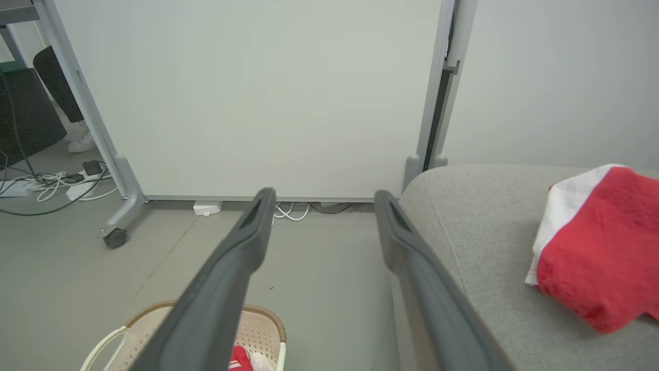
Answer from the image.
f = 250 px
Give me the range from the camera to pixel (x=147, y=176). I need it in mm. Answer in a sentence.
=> The camera is separated from pixel (x=147, y=176) by 859 mm.
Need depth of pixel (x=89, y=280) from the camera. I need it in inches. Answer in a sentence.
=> Along the camera's viewing axis, pixel (x=89, y=280) is 26.9 in out.
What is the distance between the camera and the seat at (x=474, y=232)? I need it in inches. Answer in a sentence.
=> From the viewpoint of this photo, the seat at (x=474, y=232) is 12.6 in away.
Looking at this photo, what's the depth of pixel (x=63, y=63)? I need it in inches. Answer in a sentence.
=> The camera sees pixel (x=63, y=63) at a depth of 25.4 in.
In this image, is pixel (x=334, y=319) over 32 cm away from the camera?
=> Yes.
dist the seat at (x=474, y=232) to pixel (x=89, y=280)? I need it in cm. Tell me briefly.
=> Straight-line distance, the seat at (x=474, y=232) to pixel (x=89, y=280): 96.2 cm.
